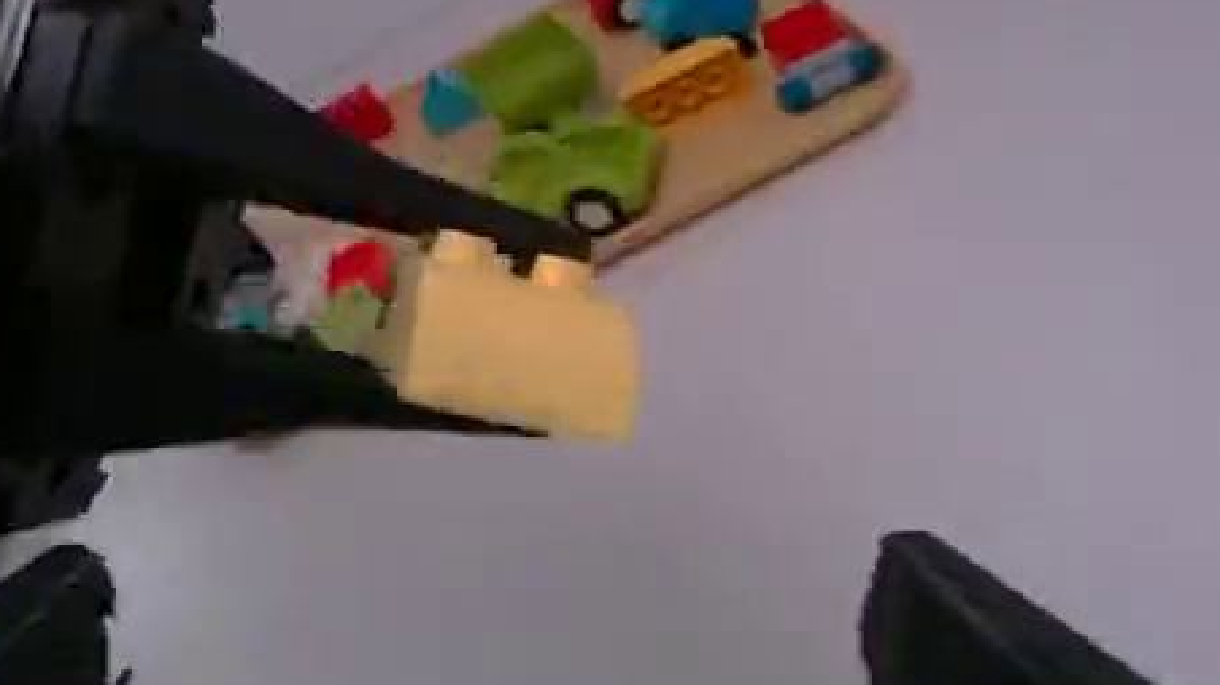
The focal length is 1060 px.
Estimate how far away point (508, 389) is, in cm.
14.9
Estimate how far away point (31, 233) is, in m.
0.15
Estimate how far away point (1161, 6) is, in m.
0.45
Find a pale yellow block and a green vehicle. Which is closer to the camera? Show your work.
Pale yellow block: pixel (479, 341), depth ≈ 14.9 cm
Green vehicle: pixel (581, 173), depth ≈ 50.6 cm
Compare the depths: 14.9 < 50.6
Closer: pale yellow block
